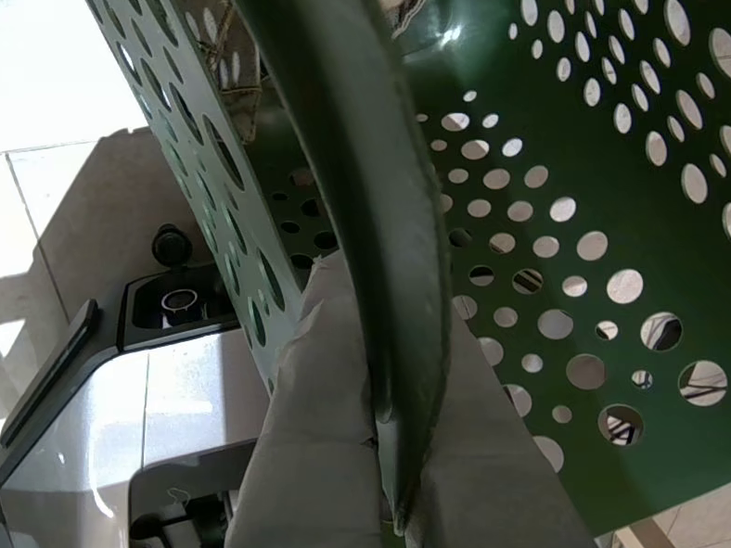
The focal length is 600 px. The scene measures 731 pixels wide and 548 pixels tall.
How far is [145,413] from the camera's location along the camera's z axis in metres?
0.38

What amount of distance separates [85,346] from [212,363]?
7.8cm

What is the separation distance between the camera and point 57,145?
0.53 meters

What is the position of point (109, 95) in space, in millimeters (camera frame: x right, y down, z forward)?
(-228, -158, 523)

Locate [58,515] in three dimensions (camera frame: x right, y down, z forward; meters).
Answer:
(-0.216, 0.169, 0.397)

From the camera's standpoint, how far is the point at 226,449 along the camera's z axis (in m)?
0.42

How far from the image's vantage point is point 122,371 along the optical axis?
35.2cm

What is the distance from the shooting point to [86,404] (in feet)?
1.17

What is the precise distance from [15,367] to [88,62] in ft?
1.09

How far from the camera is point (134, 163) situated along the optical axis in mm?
557

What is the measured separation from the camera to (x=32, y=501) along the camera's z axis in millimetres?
386

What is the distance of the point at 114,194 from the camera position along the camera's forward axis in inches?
22.20

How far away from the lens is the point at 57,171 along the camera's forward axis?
0.54 metres

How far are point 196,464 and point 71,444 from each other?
0.09m

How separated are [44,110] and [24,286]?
0.18m

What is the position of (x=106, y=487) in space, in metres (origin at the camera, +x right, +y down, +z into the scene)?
(-0.180, 0.148, 0.397)
